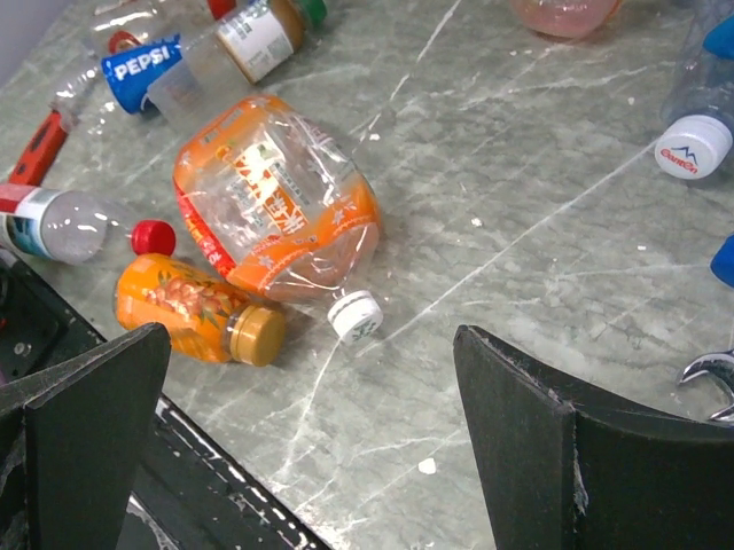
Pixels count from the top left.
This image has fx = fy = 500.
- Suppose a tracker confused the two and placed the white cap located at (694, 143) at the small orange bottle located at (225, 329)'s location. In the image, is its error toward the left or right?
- Left.
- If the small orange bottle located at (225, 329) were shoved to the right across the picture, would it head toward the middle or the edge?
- The middle.
